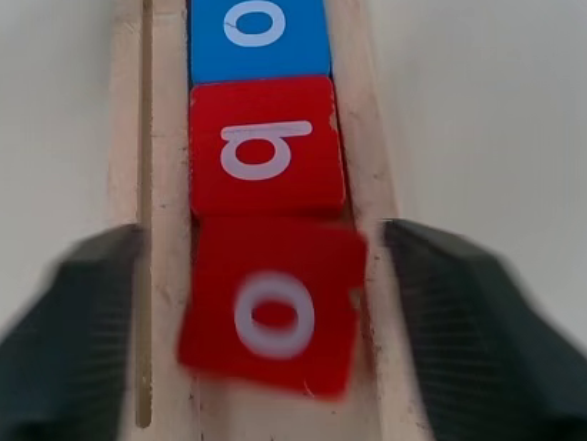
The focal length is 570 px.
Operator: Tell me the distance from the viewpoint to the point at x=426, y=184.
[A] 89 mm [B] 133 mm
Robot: B
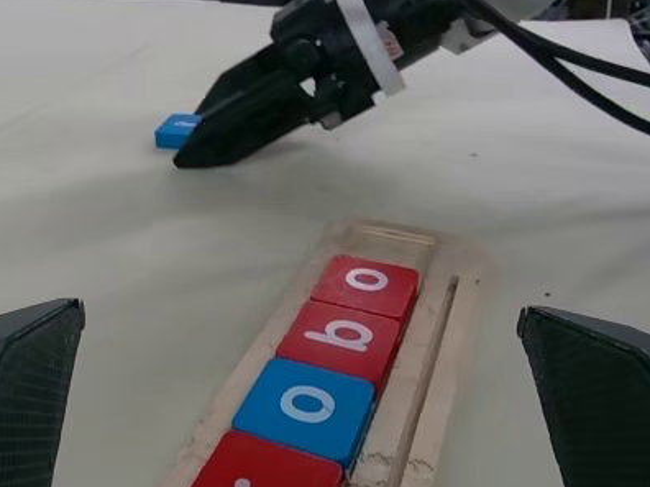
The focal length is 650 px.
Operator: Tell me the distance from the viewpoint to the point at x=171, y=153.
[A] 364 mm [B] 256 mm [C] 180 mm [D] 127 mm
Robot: A
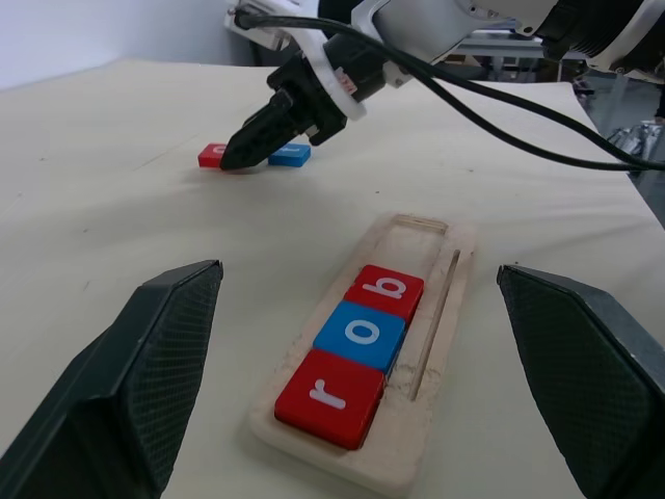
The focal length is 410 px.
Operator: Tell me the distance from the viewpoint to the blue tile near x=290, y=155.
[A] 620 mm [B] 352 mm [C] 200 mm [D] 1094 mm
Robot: B
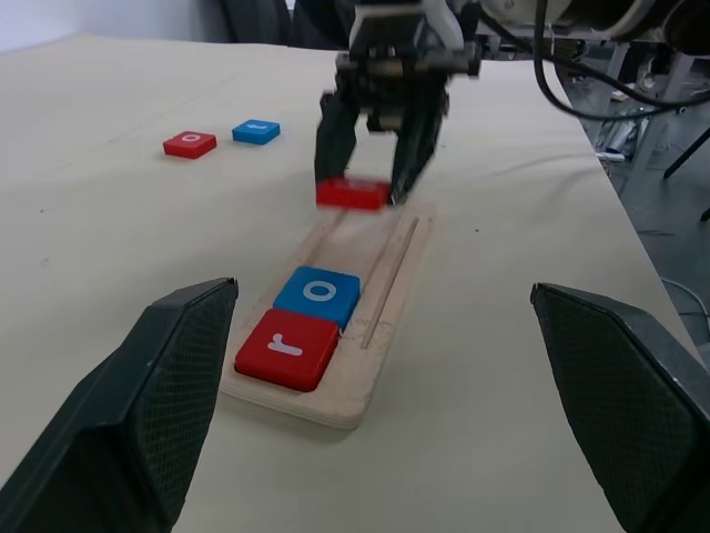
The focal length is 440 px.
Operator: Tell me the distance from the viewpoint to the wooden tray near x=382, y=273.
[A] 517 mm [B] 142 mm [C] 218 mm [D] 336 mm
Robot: C
